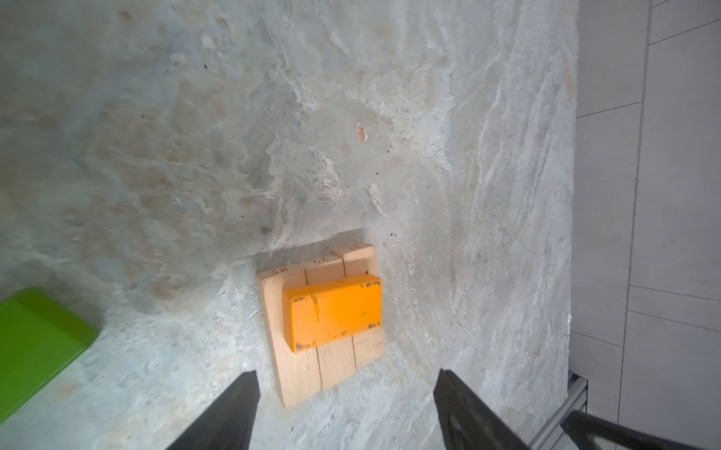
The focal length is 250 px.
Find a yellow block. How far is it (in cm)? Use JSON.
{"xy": [331, 310], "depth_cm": 13.9}
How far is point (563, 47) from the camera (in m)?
0.293
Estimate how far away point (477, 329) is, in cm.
26.3
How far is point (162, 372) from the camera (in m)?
0.125
